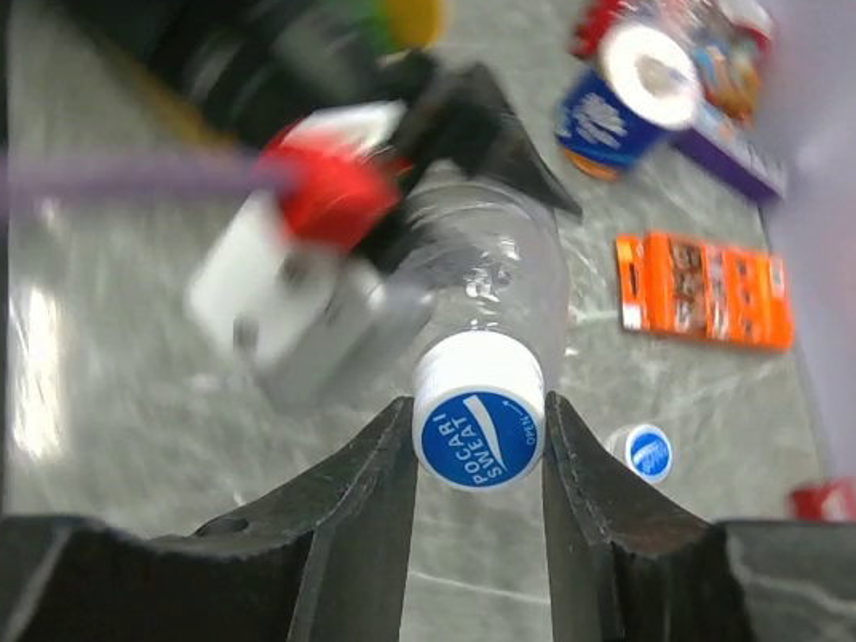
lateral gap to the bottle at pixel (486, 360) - right by 0.2 cm
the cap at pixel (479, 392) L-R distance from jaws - right by 0.1 cm
